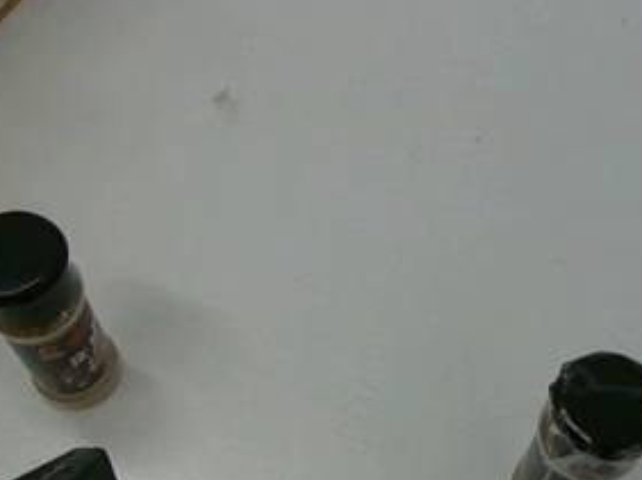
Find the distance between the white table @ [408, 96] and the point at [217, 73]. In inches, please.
My estimate is 4.2 inches.
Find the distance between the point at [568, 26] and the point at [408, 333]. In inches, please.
My estimate is 9.0 inches.
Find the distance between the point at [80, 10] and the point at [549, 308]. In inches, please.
My estimate is 12.6 inches.
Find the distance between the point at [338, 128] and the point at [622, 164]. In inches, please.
My estimate is 6.1 inches.
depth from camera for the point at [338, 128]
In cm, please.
Looks like 49.8 centimeters.
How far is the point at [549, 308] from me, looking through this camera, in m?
It's roughly 0.436 meters from the lens.
